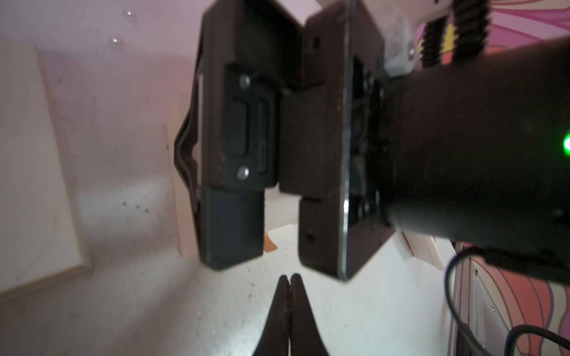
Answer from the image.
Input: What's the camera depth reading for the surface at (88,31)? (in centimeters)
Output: 13.2 cm
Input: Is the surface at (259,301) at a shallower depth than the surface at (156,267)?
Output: Nope
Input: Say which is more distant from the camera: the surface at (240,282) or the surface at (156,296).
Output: The surface at (240,282)
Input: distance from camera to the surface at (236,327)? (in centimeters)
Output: 12.6 cm
